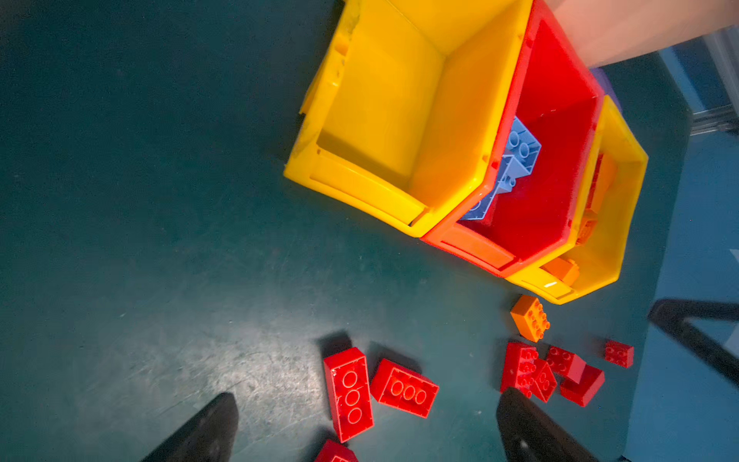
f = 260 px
Leave the rightmost of the two items and take the other. Which one gets taken, the red lego at (x=345, y=366) or the orange brick at (x=529, y=316)?
the red lego

Would it be a mistake to say the red lego at (x=345, y=366) is farther from the camera than the orange brick at (x=529, y=316)?
yes

If they were matching objects, which would take up more pixels in this wrist-camera shot, the red lego at (x=345, y=366) or the orange brick at (x=529, y=316)?
the red lego

If the orange brick at (x=529, y=316) should be pushed away from the red lego at (x=345, y=366), do the fingers go on its left or right side in the camera image?
left

